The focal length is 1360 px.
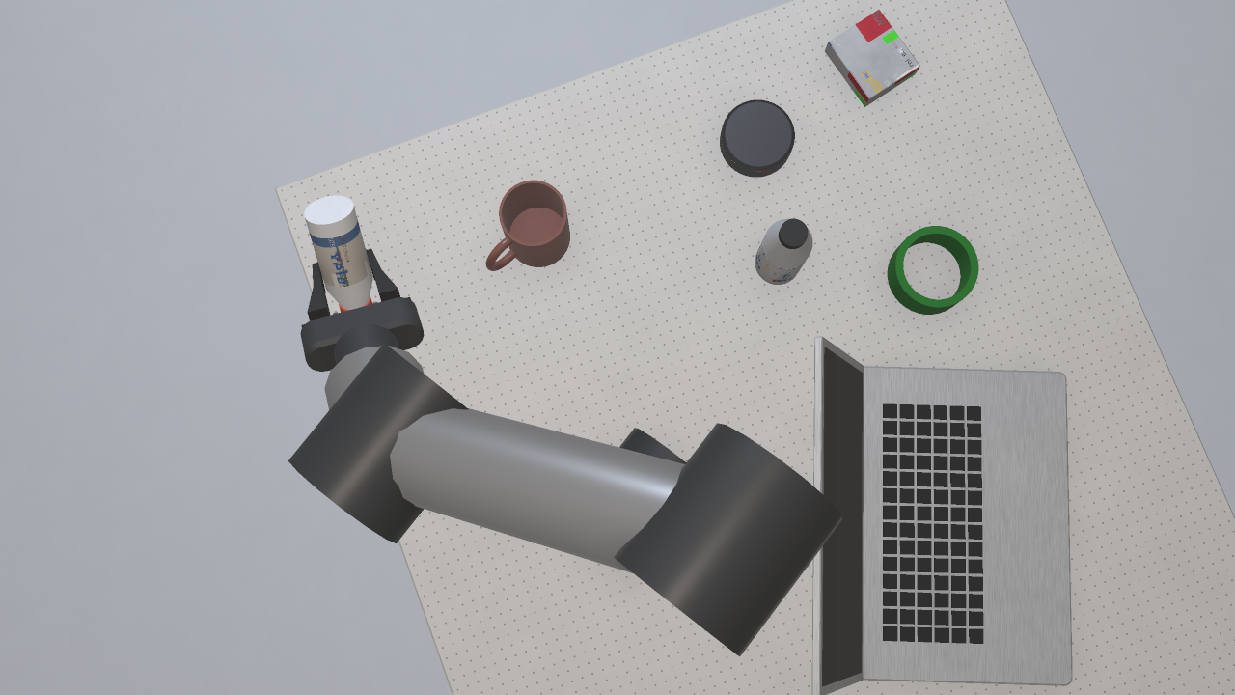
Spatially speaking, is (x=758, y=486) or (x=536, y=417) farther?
(x=536, y=417)

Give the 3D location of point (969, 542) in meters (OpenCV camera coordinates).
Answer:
(0.392, 0.217, 1.518)

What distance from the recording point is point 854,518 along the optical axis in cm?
147.3

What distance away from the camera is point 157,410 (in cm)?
242.9

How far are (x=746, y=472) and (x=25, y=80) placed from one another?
2116 millimetres

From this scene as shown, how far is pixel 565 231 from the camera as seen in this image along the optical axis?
4.934ft

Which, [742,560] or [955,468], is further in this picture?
[955,468]

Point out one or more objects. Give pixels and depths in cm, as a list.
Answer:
- mug (532,223): 158.1 cm

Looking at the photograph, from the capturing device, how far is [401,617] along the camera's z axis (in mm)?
2375

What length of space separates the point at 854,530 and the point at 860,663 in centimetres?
14.7

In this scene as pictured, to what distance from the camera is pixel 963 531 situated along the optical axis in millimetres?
1519

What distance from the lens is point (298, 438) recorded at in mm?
2421

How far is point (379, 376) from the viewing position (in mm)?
1004

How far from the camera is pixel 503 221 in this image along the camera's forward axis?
148.5cm

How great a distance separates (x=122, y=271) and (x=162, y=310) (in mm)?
105

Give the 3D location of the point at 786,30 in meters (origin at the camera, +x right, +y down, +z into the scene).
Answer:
(0.202, -0.377, 1.620)

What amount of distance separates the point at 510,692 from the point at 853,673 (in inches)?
14.78
